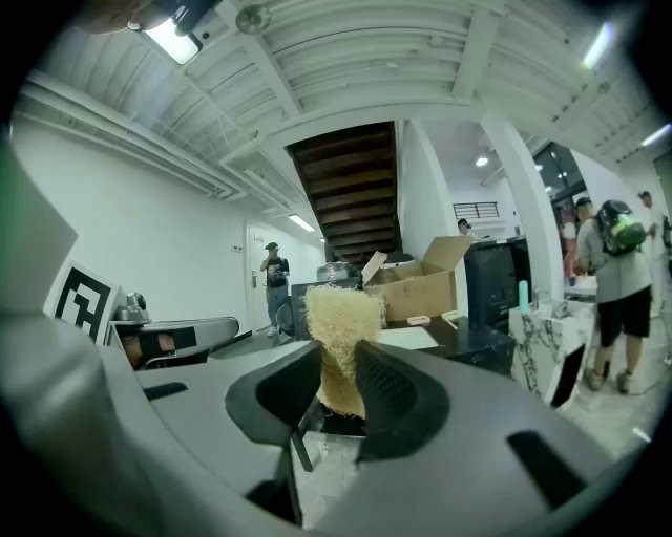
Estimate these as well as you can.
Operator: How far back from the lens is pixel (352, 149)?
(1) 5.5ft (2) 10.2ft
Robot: 1
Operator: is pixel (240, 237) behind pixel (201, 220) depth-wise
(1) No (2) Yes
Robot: 2
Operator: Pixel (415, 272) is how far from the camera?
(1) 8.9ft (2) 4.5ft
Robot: 2
